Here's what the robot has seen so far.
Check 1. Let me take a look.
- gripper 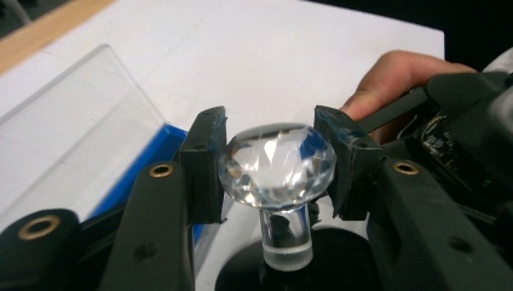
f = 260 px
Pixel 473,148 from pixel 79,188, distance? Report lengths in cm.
26.8
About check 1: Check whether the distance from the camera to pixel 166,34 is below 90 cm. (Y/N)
Y
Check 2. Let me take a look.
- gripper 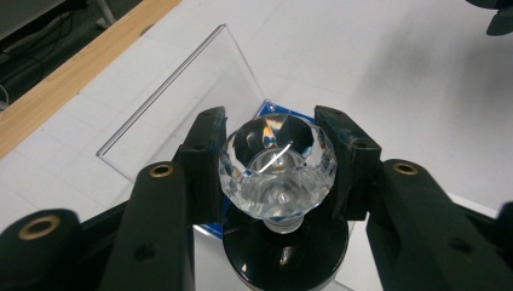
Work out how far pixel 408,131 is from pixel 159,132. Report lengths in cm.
22.1
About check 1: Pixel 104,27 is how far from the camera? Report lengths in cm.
37.1
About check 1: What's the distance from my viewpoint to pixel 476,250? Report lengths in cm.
5.1
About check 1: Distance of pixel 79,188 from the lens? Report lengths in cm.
22.7
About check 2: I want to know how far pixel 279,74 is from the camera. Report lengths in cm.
30.3
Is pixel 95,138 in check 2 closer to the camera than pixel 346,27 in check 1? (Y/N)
Y
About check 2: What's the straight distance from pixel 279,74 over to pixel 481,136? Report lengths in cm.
20.3
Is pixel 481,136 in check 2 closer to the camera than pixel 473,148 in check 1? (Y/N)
N
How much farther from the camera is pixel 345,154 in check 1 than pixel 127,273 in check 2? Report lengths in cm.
3.7
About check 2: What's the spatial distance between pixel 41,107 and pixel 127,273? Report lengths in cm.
39.1
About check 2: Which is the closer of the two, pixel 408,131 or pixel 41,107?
pixel 408,131
